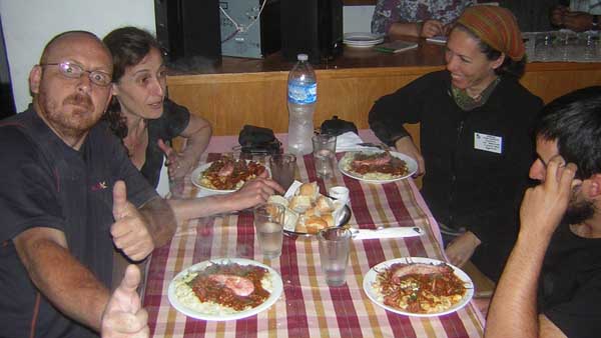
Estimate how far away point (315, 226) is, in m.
1.817
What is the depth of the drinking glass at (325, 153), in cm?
236.7
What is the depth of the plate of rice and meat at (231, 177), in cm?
222.9
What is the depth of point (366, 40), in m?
3.482
